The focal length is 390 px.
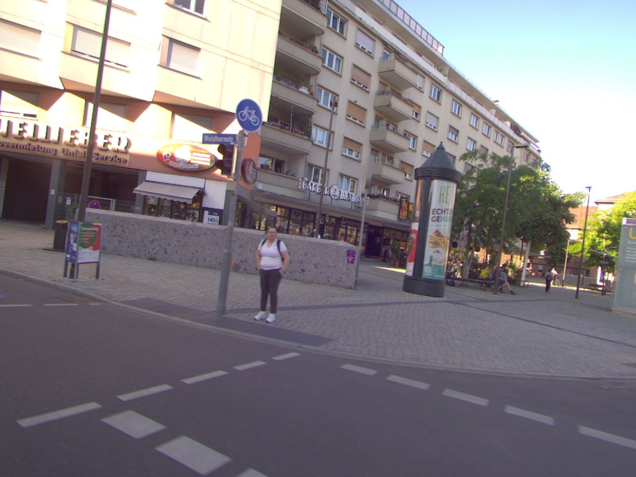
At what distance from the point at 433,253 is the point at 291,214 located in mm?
15443

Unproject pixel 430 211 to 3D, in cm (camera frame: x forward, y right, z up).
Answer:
(1362, 399, 91)

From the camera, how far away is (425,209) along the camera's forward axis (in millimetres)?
13720

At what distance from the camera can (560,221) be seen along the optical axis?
24.6 meters

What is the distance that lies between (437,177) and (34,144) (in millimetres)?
20167

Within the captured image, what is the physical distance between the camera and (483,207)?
63.2ft

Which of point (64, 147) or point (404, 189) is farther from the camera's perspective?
point (404, 189)

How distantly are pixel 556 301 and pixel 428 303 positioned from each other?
48.0 ft

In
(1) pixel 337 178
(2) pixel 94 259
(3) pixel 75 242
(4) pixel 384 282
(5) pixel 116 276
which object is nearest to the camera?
(3) pixel 75 242

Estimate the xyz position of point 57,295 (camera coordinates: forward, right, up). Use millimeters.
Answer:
(8361, -5307, -1126)

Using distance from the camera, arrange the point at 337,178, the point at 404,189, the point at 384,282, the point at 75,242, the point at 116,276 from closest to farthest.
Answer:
the point at 75,242 → the point at 116,276 → the point at 384,282 → the point at 337,178 → the point at 404,189

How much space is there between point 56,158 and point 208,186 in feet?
25.6

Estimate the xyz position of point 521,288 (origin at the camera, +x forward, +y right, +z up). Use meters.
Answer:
(28.61, 15.37, -3.66)

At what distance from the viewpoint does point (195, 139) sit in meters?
20.7

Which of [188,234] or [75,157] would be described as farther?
[75,157]

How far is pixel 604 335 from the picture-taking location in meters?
11.5

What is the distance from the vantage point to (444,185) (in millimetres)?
13638

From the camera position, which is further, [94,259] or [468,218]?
[468,218]

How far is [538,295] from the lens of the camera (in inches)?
996

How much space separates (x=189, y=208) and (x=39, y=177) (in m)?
13.7

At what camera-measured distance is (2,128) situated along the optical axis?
2100cm

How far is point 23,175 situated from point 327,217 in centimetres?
1965

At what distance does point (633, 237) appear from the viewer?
17.8 meters
